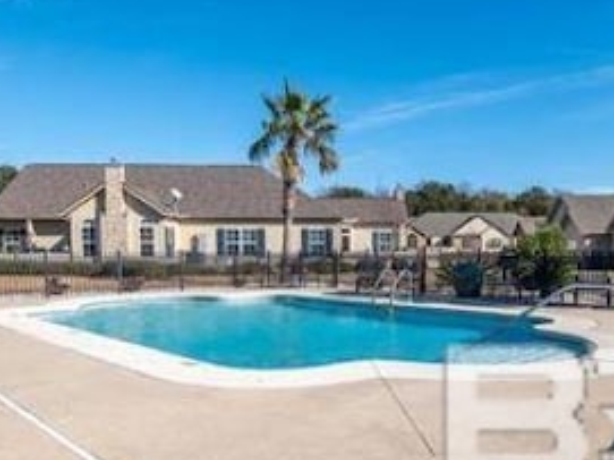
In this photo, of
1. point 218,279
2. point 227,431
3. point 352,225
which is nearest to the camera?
point 227,431

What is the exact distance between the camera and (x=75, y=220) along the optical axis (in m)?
34.5

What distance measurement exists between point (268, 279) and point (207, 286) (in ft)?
7.86

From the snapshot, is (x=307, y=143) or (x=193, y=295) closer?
(x=193, y=295)

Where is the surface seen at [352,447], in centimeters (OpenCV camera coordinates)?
(34, 160, 472)

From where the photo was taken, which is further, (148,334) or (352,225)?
(352,225)

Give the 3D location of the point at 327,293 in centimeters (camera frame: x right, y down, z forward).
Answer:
(68, 202, 2040)

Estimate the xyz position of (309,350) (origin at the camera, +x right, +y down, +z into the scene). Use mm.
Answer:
(73, 2346, 12636)

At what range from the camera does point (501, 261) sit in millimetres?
17425

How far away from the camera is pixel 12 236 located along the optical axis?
3679cm

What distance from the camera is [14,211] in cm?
3624

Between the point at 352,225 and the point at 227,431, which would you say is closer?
the point at 227,431

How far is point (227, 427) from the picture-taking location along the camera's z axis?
5338 mm

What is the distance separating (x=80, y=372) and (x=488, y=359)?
6.26 metres

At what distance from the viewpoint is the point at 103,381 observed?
7.36 metres

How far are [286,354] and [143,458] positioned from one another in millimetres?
7638

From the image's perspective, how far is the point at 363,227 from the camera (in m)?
42.9

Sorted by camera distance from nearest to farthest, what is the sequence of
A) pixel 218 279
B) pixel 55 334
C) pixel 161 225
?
pixel 55 334 < pixel 218 279 < pixel 161 225

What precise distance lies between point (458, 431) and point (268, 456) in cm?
152

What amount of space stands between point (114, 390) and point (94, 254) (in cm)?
2872

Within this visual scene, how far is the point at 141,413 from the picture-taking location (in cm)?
590

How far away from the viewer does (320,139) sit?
91.5 feet

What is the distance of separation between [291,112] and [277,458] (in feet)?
78.2
